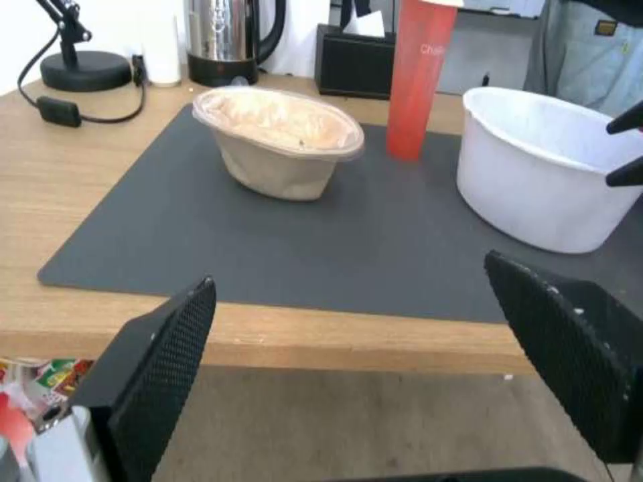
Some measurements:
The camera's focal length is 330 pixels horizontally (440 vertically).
Between point 348,295 and point 57,243, how far is it, in m? Use a full sentence. -> Point 57,243 and point 348,295 sit about 0.276 meters from each other.
Between point 78,264 and point 244,211, how far is it, in m? Use a full sentence. -> Point 244,211 and point 78,264 sit about 0.159 meters from each other.
Between point 64,252 and point 323,387, how far is it, in m? Use a full sentence. -> Point 323,387 and point 64,252 sit about 0.873 meters from each other.
Tell me how far into the scene point 64,252 sits, measured from the camera. Measure in m. Use a full sentence. -> Point 64,252 lies at roughly 0.295 meters from the camera.
As seen in the photo, which lies farther from the camera: point 244,211 or point 78,264? Use a full sentence. -> Between point 78,264 and point 244,211, the one that lies farther from the camera is point 244,211.
distance camera point 323,387
Measure in m. Use a full sentence. -> In this image, the depth of point 323,387 is roughly 1.057 meters.
